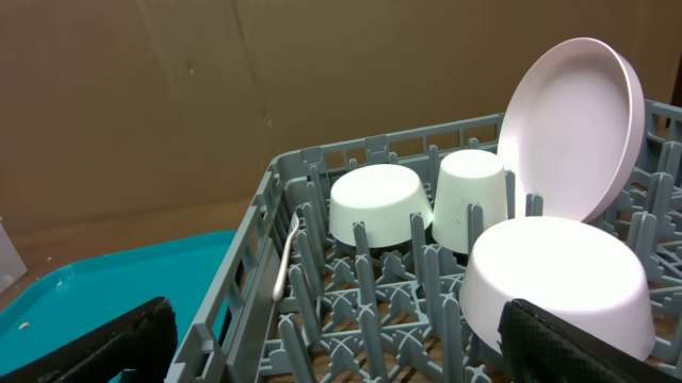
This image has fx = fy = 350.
Question: how far is the small white bowl at (377, 193) off the gripper centerline, left or right? Tell me briefly.
Answer: About 39 mm to the right, I think.

Question: State the lateral offset of the small white cup at (472, 185) with respect to the gripper tips. Tell me briefly.
Answer: Just about 119 mm to the right.

Question: Robot, how far forward along the tool axis is the small white bowl at (377, 193) from your fingertips? Tell me briefly.
Answer: The small white bowl at (377, 193) is 250 mm ahead.

Question: How much more forward travel do the fingers need to be level with the small white cup at (472, 185)? Tell me briefly.
Answer: Something like 212 mm.

